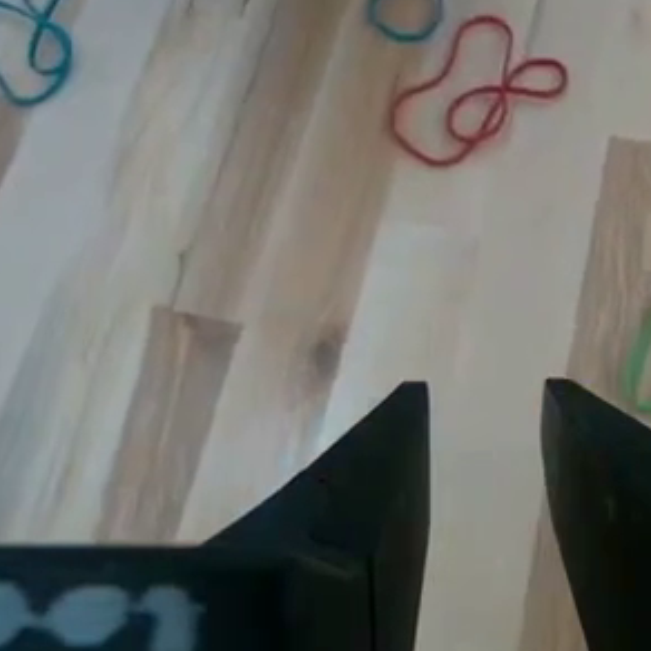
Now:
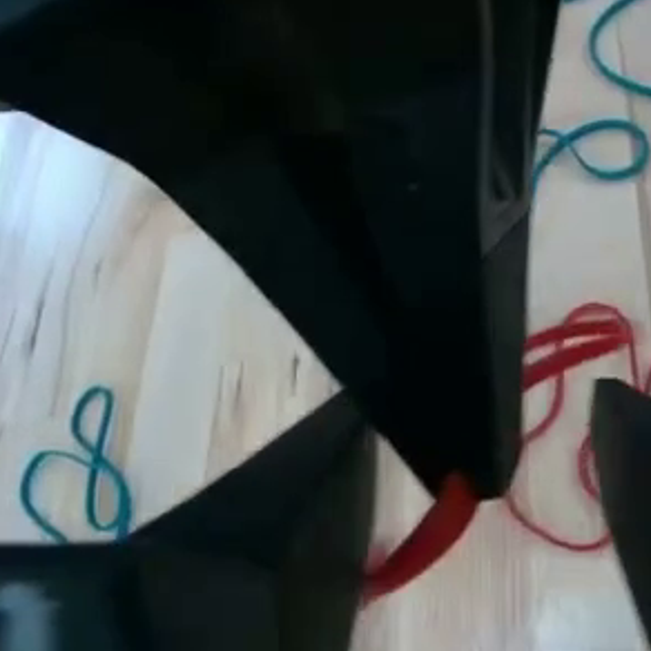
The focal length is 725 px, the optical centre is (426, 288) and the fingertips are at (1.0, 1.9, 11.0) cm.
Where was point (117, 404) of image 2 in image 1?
out of view
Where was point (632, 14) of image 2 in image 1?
out of view
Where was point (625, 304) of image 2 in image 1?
[514, 24]
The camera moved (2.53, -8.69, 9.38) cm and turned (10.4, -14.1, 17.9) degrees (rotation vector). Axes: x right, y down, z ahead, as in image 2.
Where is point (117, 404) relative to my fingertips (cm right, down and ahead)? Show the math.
In image 1: out of view, so can't triangulate
Estimated depth: about 32.0 cm
Right of the camera: about -13.8 cm
Down from the camera: about 5.2 cm
From the fingertips = (right, down, depth) - fingertips = (-13.8, 5.2, 32.0) - (1.0, 1.9, 11.0) = (-14.8, 3.3, 21.0) cm
Between the fingers? no
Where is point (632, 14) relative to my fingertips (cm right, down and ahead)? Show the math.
In image 1: out of view, so can't triangulate
Estimated depth: about 29.1 cm
Right of the camera = (x - centre x) * depth / focal length = (632 - 426) * 29.1 / 725 = 8.3 cm
Down from the camera = (y - centre y) * depth / focal length = (14 - 288) * 29.1 / 725 = -11.0 cm
From the fingertips = (right, down, depth) - fingertips = (8.3, -11.0, 29.1) - (1.0, 1.9, 11.0) = (7.3, -12.9, 18.1) cm
Between the fingers? no
